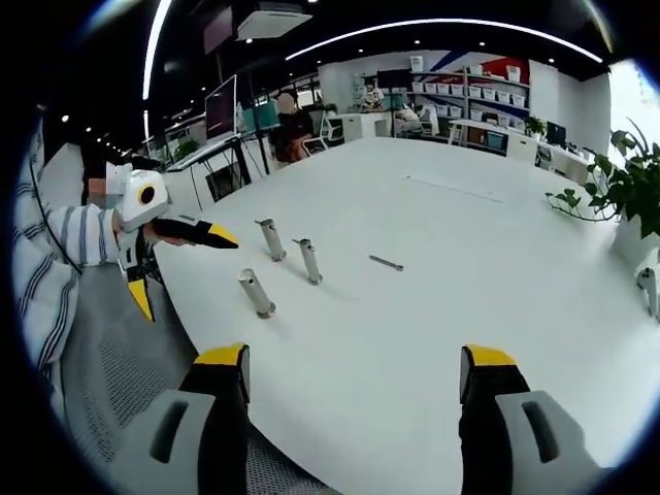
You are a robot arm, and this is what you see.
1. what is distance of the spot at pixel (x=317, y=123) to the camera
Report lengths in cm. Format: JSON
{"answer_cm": 252.0}
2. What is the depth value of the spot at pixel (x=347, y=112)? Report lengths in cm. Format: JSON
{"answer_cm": 495.4}
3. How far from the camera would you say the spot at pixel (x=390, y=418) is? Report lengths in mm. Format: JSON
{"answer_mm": 142}
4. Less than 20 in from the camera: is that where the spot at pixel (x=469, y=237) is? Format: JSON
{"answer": true}
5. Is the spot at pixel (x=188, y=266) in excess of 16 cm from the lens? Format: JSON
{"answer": true}
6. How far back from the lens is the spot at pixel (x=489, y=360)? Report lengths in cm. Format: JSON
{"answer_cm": 7.5}
